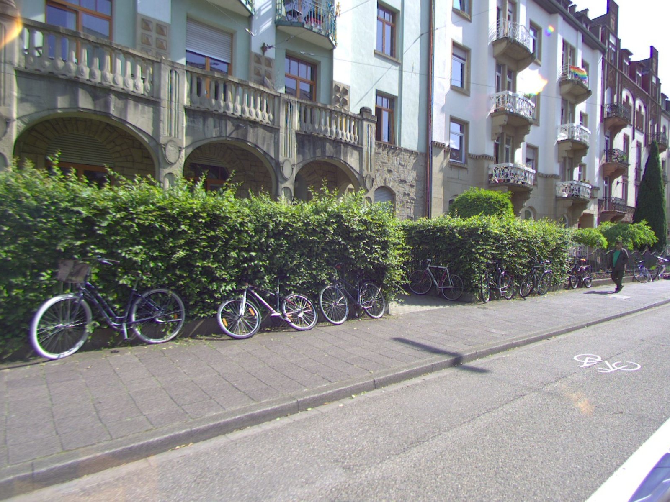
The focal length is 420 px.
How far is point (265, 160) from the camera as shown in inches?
446

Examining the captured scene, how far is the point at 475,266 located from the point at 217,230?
262 inches

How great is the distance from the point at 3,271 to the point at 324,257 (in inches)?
174

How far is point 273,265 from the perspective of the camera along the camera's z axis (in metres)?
6.87

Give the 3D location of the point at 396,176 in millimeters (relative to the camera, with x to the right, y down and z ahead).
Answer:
(2545, -2973, 17054)

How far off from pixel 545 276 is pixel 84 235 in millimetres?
12061

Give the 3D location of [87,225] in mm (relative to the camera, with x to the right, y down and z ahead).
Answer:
(-3032, -297, 5180)

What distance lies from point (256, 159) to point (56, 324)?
8.48 m

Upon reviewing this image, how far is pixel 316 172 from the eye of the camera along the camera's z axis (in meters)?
13.9

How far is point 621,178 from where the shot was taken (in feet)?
110

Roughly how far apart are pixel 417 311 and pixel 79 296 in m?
6.05

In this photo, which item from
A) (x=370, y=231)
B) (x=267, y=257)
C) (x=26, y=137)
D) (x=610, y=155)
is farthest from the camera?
(x=610, y=155)

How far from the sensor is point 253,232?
243 inches

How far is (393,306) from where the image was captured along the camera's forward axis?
9.27 metres

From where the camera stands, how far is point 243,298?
20.7ft

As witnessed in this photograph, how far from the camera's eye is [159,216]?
5707 mm

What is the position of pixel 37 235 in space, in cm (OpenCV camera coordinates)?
(-336, -17, 479)

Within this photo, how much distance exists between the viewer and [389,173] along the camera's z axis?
55.2 feet

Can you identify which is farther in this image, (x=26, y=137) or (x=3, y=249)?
(x=26, y=137)

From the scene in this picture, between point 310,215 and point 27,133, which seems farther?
point 27,133

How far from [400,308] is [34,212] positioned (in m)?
6.45

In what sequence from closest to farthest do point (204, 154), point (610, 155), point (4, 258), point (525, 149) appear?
point (4, 258)
point (204, 154)
point (525, 149)
point (610, 155)
